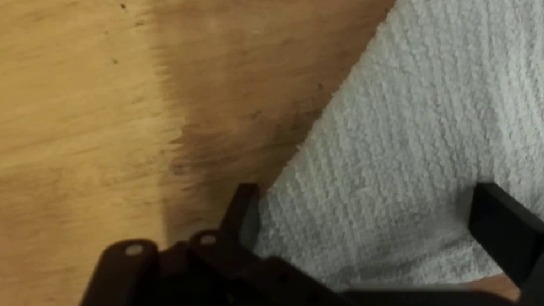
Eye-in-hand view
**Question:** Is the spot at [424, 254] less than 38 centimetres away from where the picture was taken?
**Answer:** yes

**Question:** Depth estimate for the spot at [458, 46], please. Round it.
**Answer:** approx. 14 centimetres

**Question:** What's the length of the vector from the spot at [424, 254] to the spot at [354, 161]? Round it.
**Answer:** approx. 5 centimetres

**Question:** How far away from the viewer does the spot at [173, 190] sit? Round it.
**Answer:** approx. 16 centimetres

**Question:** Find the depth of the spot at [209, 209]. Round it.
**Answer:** approx. 16 centimetres

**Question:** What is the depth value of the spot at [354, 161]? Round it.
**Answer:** approx. 15 centimetres

